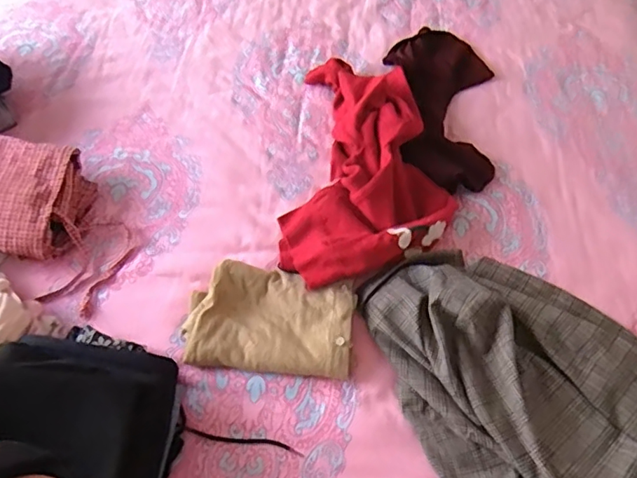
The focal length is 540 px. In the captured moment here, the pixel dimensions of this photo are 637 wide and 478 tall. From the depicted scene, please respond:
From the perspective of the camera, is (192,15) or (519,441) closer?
(519,441)

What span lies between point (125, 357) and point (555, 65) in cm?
103.0

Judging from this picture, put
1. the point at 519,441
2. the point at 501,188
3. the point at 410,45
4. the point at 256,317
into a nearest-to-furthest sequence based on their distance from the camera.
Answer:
the point at 519,441 → the point at 256,317 → the point at 501,188 → the point at 410,45

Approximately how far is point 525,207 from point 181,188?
607 mm

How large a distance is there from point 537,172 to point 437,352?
440 millimetres

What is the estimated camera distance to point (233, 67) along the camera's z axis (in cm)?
116.9

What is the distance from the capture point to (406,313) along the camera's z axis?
784 mm

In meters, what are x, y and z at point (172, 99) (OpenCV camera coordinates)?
(-0.298, -0.283, 1.106)

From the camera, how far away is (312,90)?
3.653 feet

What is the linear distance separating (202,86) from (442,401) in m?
0.782

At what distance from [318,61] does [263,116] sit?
0.654ft

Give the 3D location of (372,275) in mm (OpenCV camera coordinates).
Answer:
(85, 57, 859)

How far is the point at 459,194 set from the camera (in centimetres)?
95.5

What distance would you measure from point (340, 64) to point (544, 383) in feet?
2.254

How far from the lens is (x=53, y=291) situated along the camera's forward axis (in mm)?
851

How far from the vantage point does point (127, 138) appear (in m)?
1.045

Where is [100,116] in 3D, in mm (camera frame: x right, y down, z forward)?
(-430, -241, 1074)

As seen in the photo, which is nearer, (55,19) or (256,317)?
(256,317)

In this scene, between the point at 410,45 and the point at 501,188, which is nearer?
the point at 501,188

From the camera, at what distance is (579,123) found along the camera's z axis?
1074 mm

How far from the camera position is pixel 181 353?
801mm

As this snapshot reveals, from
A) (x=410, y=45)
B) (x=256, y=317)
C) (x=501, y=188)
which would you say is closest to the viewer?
(x=256, y=317)

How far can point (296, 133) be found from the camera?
105.3 cm
